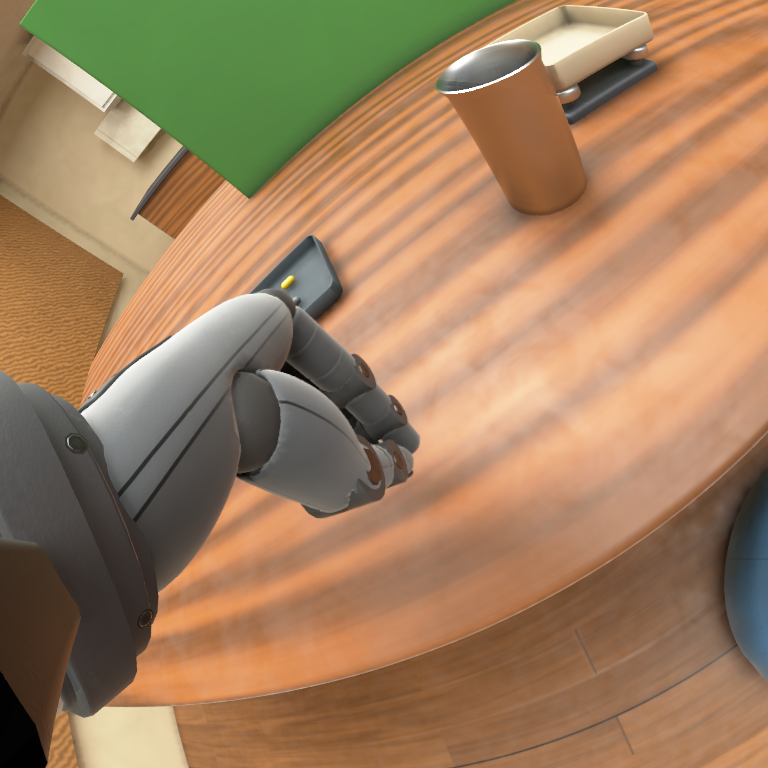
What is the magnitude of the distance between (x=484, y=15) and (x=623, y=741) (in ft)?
5.13

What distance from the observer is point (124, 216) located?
2.97 meters

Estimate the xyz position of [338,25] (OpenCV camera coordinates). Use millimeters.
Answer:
(-78, -614, 464)

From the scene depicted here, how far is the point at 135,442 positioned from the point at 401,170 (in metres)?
0.41

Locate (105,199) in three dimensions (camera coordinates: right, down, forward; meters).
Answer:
(-2.661, -1.763, 2.759)

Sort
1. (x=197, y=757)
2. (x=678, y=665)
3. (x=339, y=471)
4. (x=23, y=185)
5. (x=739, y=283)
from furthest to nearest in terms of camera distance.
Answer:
1. (x=23, y=185)
2. (x=197, y=757)
3. (x=678, y=665)
4. (x=739, y=283)
5. (x=339, y=471)

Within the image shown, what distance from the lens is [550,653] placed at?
2.316 ft

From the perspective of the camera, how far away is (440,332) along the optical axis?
25.6 centimetres

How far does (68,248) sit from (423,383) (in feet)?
12.47

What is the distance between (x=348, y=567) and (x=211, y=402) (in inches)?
7.35

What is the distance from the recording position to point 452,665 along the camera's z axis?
0.82 m

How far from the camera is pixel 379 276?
31.8cm

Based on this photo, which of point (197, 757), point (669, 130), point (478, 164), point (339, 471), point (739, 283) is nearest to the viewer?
point (339, 471)

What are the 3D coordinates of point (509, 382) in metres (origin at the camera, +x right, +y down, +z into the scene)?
(0.071, -0.001, 0.212)

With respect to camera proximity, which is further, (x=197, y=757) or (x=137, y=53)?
(x=197, y=757)

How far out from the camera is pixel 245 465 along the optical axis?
0.08 m

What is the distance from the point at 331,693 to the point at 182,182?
282.1 centimetres

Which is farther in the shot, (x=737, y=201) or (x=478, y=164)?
(x=478, y=164)

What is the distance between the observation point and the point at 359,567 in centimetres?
21.8

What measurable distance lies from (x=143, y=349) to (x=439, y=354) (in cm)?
68.7

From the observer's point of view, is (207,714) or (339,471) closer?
(339,471)

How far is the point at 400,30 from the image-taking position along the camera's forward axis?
49.5 centimetres

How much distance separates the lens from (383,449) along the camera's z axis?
14.8 cm
